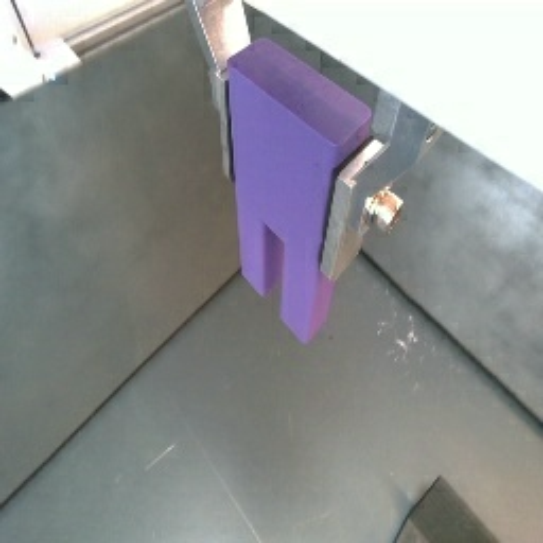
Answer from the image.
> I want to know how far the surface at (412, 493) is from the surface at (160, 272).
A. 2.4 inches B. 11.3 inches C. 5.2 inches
B. 11.3 inches
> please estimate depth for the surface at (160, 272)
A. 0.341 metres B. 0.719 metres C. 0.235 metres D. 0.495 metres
A. 0.341 metres
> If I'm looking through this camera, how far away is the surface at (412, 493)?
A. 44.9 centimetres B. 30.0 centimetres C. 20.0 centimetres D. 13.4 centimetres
B. 30.0 centimetres
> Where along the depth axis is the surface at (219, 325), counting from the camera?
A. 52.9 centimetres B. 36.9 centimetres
B. 36.9 centimetres
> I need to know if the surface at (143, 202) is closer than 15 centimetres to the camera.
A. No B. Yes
A. No
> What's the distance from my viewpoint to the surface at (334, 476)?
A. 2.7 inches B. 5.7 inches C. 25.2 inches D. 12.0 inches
D. 12.0 inches
